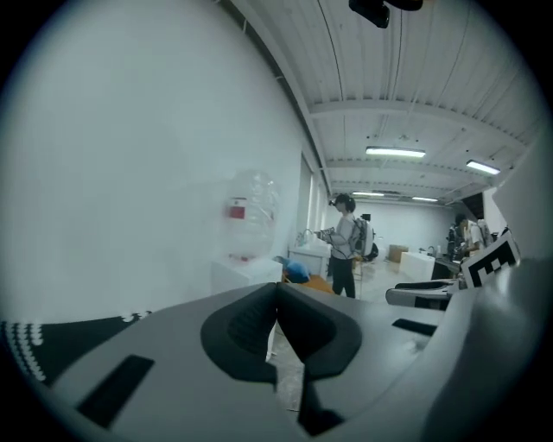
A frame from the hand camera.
- What is the distance between the camera and point (313, 249)?
- Point (313, 249) sits about 1.72 m away.
- the depth at point (390, 183)?
- It's about 3.84 m away.
- What's the depth to point (372, 186)?
- 4.20 m, roughly.
- How far is point (174, 166) to point (200, 232)?
- 0.34 m
- From point (327, 212), how far is point (390, 264)?
- Roughly 3.26 m.
- How much distance lies between point (313, 249) and point (390, 183), point to point?
- About 4.61 m.
- Give the depth of point (327, 212) relative to the camera.
- Looks like 5.09 m.
- Camera-to-point (200, 232) range?
- Looks like 0.61 m.
